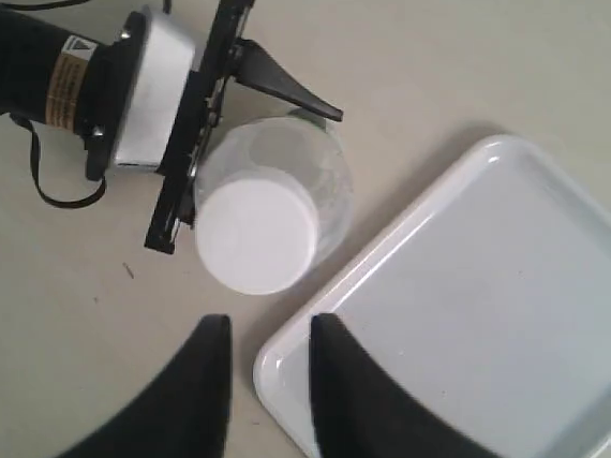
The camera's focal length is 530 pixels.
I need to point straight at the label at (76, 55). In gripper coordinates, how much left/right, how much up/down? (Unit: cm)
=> Left by 10.5 cm; up by 4.9 cm.
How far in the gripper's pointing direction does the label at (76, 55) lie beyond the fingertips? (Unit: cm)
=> 20.8 cm.
